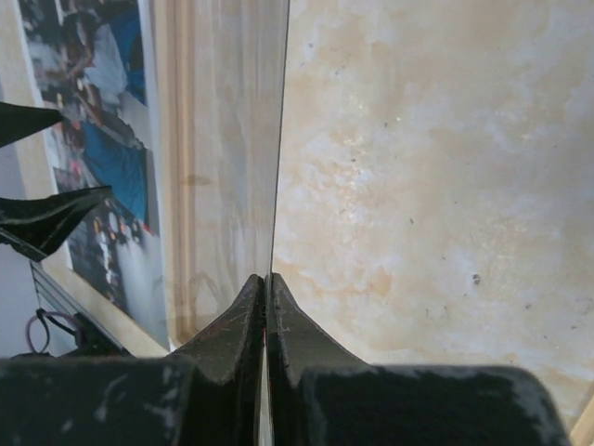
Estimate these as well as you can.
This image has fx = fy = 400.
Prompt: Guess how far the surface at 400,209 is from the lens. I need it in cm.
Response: Depth: 22.8 cm.

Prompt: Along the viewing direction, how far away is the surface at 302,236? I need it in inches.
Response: That's 11.1 in.

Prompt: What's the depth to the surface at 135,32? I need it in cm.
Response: I'd say 33.0 cm.

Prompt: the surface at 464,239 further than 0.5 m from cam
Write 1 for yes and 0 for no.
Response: 0

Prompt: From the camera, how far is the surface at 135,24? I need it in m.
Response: Looks like 0.329 m.

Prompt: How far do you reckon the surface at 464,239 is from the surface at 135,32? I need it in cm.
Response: My estimate is 30.4 cm.

